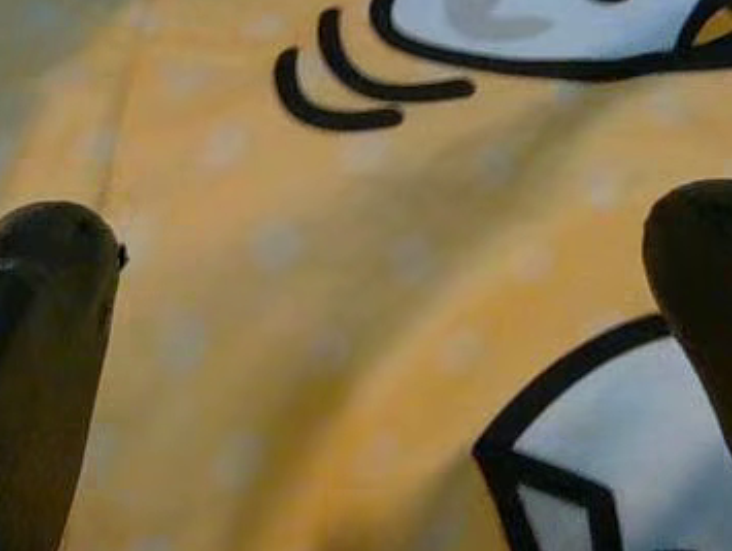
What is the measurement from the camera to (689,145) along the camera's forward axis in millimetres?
201

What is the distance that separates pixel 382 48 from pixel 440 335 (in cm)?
7.9

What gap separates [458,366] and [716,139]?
0.08 m

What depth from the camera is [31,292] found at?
0.08m

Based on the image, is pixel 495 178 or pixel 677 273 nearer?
pixel 677 273

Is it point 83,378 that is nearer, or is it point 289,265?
point 83,378

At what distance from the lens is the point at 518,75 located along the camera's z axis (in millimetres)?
209

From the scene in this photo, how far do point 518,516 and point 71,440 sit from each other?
0.12 m

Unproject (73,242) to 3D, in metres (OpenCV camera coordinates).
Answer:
(-0.032, -0.004, 0.090)

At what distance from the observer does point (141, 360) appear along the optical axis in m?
0.19

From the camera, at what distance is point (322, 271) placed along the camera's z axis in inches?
7.59

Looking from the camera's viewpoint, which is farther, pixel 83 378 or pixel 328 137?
pixel 328 137

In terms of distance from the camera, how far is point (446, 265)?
0.628 ft

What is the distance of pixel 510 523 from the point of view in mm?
180

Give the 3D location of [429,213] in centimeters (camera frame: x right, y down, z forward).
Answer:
(1.5, -1.5, 19.5)

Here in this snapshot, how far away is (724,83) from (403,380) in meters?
0.11

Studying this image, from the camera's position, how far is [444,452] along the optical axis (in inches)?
7.23

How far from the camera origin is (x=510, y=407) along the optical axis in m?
0.18

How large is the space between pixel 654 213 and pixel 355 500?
0.10 metres

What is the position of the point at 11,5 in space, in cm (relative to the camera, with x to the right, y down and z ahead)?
(-10.1, -7.6, 22.5)

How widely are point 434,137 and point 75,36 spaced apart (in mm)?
104
